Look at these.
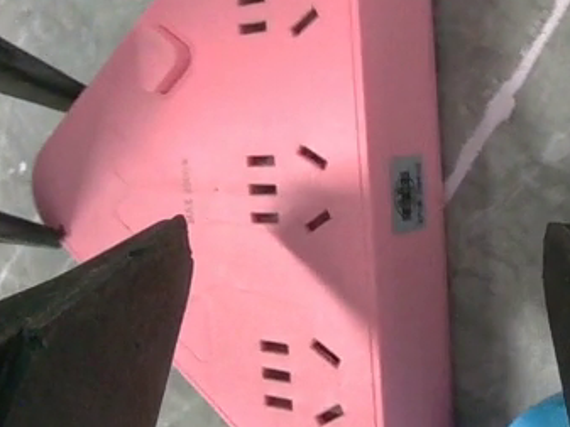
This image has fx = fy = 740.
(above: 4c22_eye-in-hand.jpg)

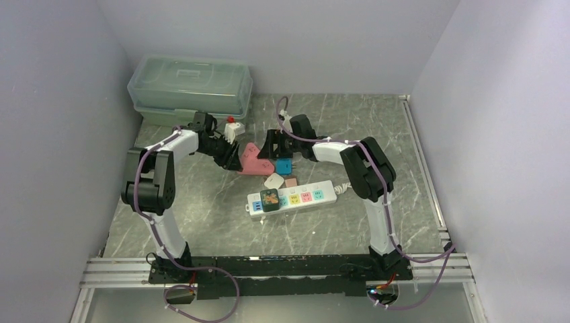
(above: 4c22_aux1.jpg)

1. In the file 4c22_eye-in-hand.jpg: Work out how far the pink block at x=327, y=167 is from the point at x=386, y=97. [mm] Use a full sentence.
The pink block at x=327, y=167 and the point at x=386, y=97 are 19 millimetres apart.
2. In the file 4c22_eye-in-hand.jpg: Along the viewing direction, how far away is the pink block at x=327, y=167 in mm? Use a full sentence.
In camera coordinates, the pink block at x=327, y=167 has a depth of 153 millimetres.
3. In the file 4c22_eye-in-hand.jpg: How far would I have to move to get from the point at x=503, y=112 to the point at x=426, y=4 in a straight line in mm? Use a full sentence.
The actual distance between the point at x=503, y=112 and the point at x=426, y=4 is close to 30 millimetres.
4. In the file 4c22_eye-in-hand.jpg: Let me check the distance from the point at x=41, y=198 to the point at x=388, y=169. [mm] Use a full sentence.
In the real scene, the point at x=41, y=198 and the point at x=388, y=169 are separated by 112 millimetres, point to point.
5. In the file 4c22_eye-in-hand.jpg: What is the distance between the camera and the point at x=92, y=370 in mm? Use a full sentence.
The depth at the point at x=92, y=370 is 112 millimetres.
